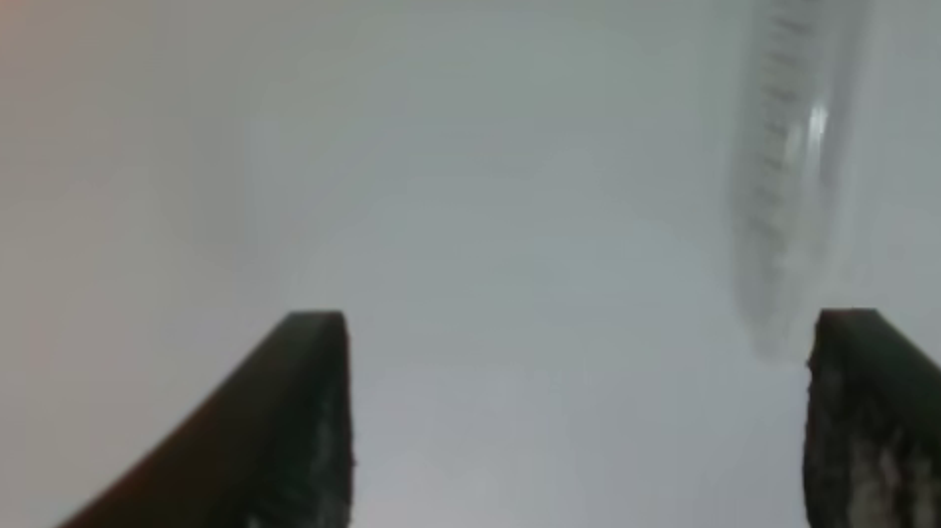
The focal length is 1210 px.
The lateral offset of the tube at (816, 26) from the gripper fingertips is 2 inches to the right.
